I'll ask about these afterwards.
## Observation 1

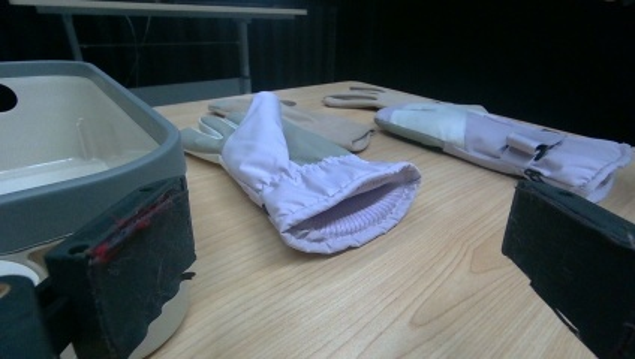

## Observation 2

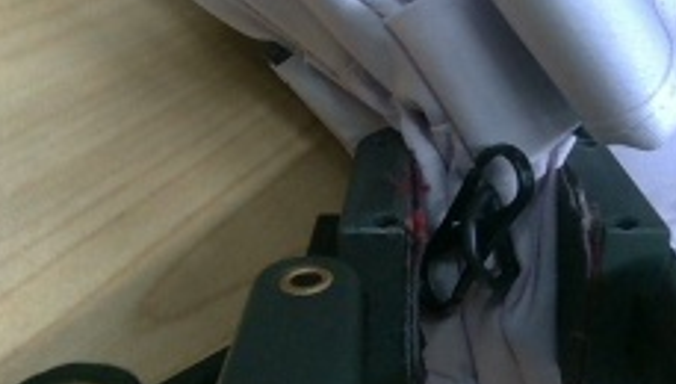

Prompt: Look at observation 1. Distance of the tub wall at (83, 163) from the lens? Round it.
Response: 30 cm.

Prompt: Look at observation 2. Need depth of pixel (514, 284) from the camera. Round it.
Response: 9 cm.

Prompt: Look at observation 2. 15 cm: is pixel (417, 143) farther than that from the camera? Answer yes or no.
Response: No.

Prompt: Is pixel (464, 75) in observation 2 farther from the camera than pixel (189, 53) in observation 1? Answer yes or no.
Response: No.

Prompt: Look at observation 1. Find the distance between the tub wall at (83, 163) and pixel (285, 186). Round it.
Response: 21 cm.

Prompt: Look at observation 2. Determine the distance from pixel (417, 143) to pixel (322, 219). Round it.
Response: 2 cm.

